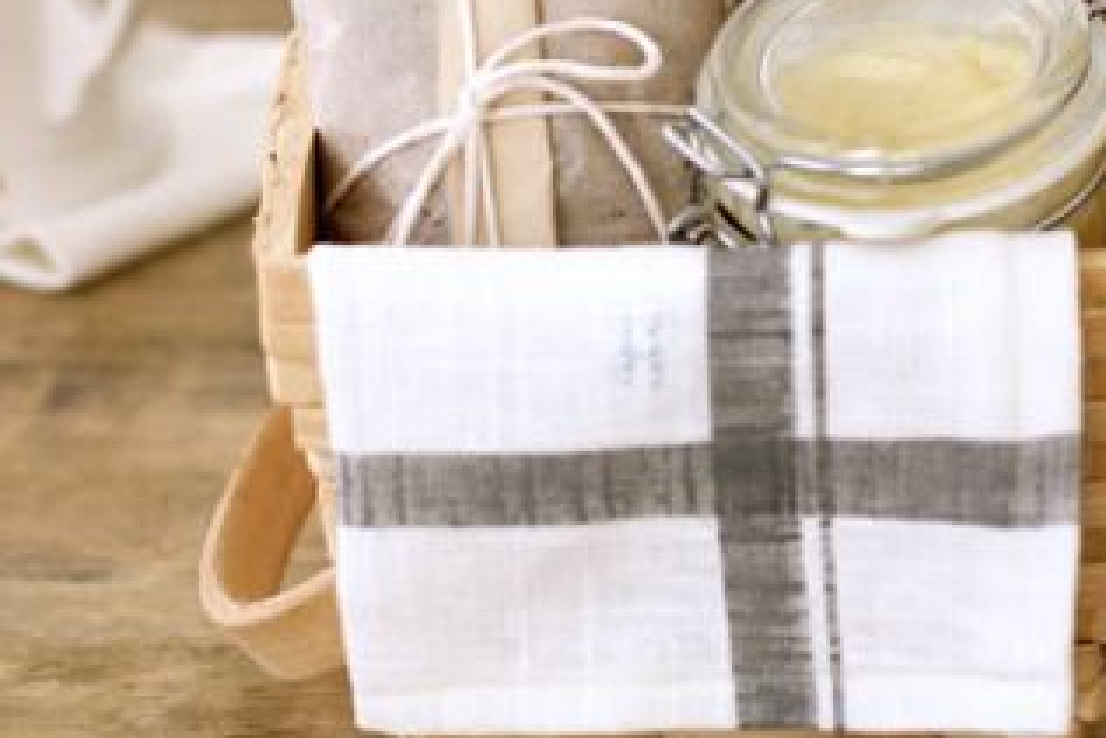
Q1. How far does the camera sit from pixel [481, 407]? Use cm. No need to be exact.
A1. About 102 cm.

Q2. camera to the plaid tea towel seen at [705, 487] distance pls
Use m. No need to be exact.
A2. About 1.02 m.

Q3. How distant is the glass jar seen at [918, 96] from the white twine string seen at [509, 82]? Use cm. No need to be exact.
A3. About 9 cm.

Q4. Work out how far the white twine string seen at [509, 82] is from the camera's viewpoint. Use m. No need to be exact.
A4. About 1.06 m.

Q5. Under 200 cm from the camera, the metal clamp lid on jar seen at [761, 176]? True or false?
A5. True.

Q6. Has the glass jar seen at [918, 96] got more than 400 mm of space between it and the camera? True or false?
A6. True.

